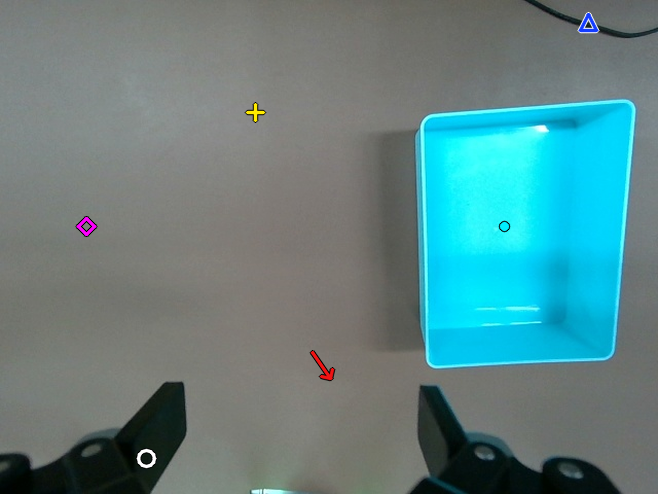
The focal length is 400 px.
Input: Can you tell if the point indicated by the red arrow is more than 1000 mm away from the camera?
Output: no
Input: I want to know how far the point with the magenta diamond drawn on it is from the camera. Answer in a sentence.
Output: Seen from the camera, the point with the magenta diamond drawn on it lies at a depth of 609 mm.
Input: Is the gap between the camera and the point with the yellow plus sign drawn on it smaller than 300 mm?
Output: no
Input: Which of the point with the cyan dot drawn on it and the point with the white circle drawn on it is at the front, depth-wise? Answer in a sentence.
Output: For the point with the cyan dot drawn on it versus the point with the white circle drawn on it, closer to the camera is the point with the white circle drawn on it.
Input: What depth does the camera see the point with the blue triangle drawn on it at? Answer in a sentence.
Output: Looking through the camera, the point with the blue triangle drawn on it is about 517 mm away.
